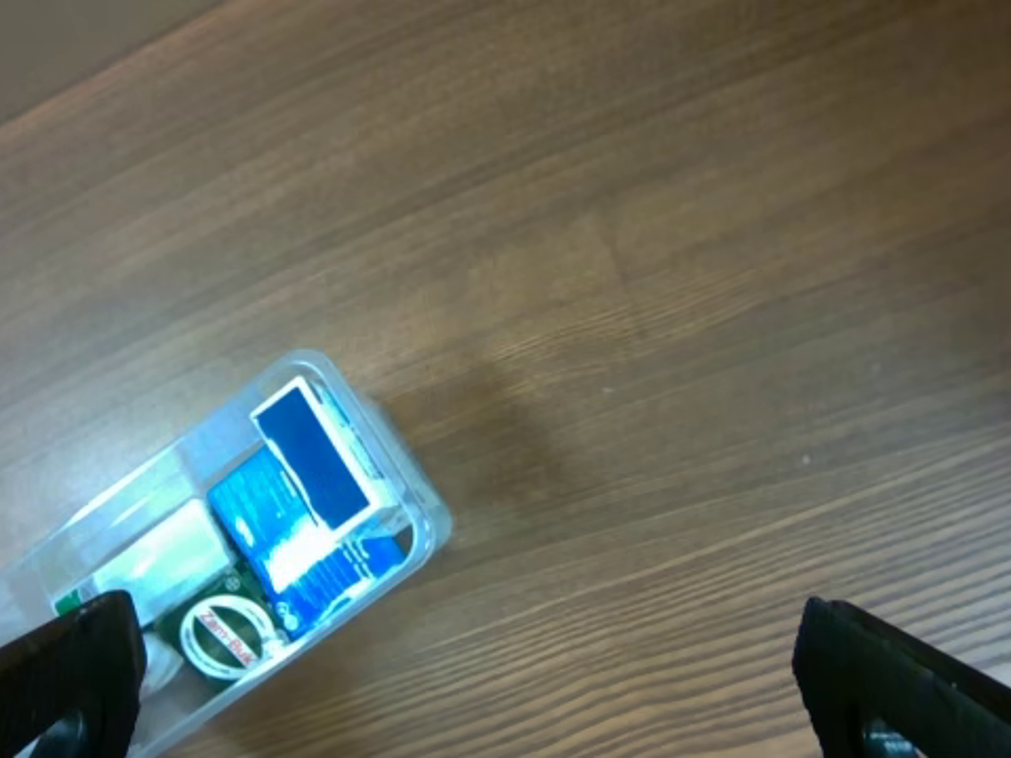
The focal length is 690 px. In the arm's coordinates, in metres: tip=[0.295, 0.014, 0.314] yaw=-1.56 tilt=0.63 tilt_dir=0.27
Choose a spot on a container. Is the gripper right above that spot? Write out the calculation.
Container: at (279, 516)
Where the gripper would land: (589, 527)
Error right in the image ≈ -0.183 m
Error up in the image ≈ 0.005 m
Image right, in the arm's axes = (cos(yaw), sin(yaw)) = (cos(-1.56), sin(-1.56)) = (0.011, -1.000)
Image up, in the arm's axes = (-sin(yaw), cos(yaw)) = (1.000, 0.011)
Move = error right · image right + error up · image up = -0.183 · (0.011, -1.000) + 0.005 · (1.000, 0.011) = (0.003, 0.183) m
Target = tip + move = (0.295, 0.014) + (0.003, 0.183) = (0.298, 0.197) m
Length of the move = √(0.003² + 0.183²) = 0.183 m
Lined up (within 0.02 m)? 0.183 ≥ 0.02, so no
